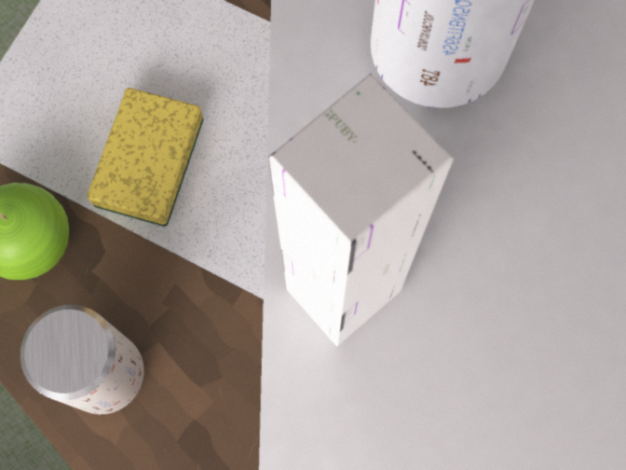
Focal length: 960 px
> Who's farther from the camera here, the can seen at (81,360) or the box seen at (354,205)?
the can
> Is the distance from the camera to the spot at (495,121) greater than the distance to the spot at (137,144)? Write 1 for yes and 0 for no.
0
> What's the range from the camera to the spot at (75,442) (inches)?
29.7 inches
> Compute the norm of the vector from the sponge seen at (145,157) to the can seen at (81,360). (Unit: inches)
8.1 inches
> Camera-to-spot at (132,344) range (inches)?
29.6 inches
